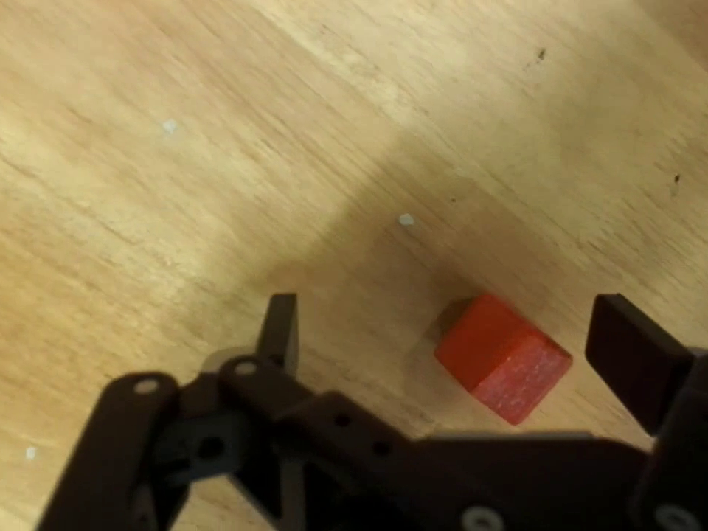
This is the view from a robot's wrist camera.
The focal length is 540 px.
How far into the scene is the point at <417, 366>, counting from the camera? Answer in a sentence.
Relative to the camera, the point at <417, 366> sits at a depth of 19.9 cm.
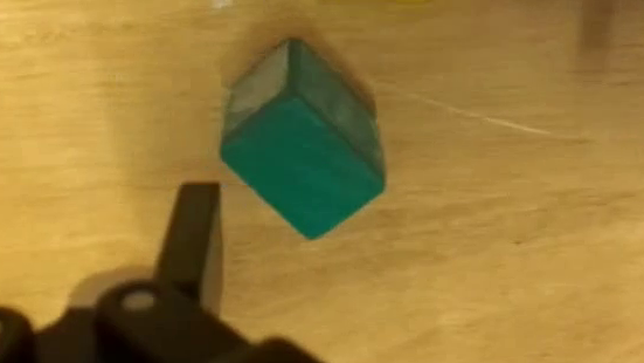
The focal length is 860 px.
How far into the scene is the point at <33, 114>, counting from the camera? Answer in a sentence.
Relative to the camera, the point at <33, 114> sits at a depth of 22.0 cm.
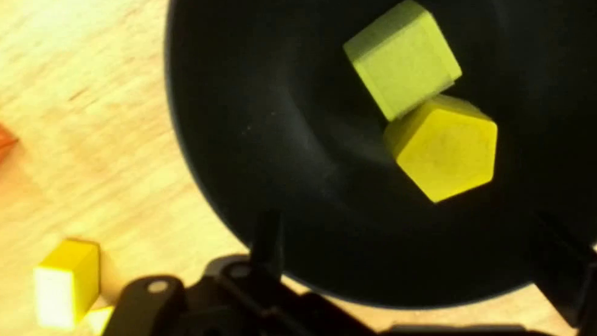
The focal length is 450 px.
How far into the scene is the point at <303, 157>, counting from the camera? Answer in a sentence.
Relative to the camera, the point at <303, 157> sits at a depth of 20.8 cm.
